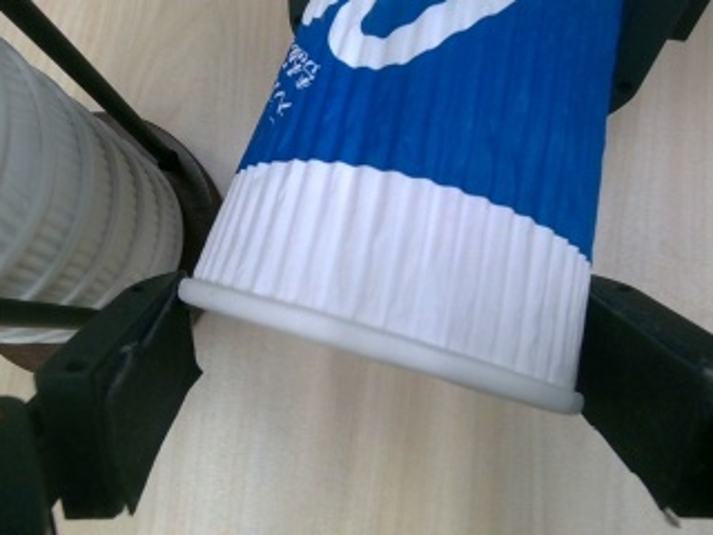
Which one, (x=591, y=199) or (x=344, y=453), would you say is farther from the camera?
(x=344, y=453)

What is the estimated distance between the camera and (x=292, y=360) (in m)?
0.183

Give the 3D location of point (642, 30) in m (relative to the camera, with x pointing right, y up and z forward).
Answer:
(0.054, 0.045, 0.095)

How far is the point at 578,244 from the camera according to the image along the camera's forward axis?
0.068 metres

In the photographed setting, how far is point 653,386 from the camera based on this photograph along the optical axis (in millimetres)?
67

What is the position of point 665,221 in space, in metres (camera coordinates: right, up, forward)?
(0.118, 0.017, 0.191)

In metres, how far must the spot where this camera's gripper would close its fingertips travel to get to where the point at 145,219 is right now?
0.085

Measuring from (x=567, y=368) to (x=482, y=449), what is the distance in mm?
122

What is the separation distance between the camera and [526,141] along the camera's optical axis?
0.063 m

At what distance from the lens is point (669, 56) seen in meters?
0.205

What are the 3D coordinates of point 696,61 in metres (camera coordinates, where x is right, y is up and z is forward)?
(0.138, 0.084, 0.205)

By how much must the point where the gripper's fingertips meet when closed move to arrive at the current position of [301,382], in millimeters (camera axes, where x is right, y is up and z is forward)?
(-24, -37, 69)

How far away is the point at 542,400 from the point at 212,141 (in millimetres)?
175

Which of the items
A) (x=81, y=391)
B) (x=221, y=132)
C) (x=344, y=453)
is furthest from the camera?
(x=221, y=132)

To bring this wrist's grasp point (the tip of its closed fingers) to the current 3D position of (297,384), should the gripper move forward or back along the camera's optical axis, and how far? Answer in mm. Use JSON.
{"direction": "forward", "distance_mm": 68}

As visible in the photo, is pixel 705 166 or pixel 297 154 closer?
pixel 297 154

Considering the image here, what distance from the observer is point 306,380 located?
7.15 inches

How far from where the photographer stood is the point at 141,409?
0.228 feet

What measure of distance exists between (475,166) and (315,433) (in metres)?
0.142

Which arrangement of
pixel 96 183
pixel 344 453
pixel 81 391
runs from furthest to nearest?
pixel 344 453
pixel 96 183
pixel 81 391

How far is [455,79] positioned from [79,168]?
0.100m

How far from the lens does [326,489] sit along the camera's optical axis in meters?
0.175

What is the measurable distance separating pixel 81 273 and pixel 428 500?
0.452 ft

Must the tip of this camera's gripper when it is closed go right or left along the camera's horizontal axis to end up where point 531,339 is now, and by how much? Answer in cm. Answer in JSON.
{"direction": "right", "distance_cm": 1.9}

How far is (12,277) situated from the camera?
0.345 ft

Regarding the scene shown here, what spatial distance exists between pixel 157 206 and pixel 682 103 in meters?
0.208

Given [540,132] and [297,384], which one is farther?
[297,384]
